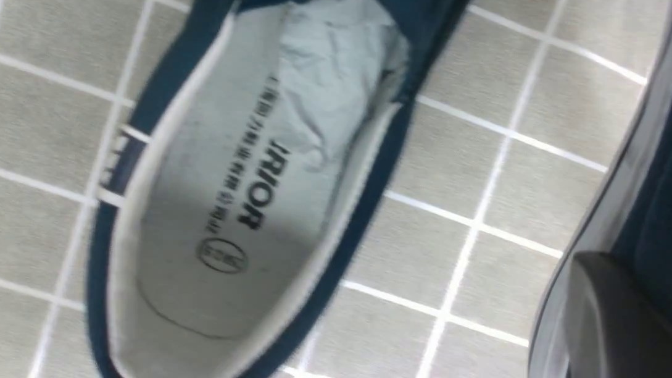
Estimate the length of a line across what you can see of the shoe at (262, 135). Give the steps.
Real span ≈ 7.4 cm
Edge pixels: (149, 81), (381, 192)
Span in the image = √((381 - 149)² + (192 - 81)²) = 257 px
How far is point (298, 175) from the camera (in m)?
0.20
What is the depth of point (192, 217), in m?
0.20
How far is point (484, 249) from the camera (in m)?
0.22
